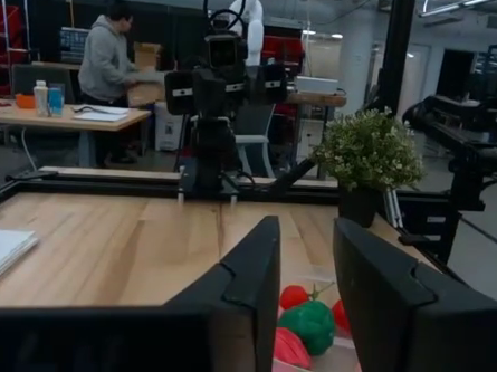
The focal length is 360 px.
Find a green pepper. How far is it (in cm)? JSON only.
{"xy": [307, 320], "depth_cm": 34.0}
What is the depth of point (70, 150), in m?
2.541
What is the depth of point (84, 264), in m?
0.485
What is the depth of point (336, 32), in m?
5.022
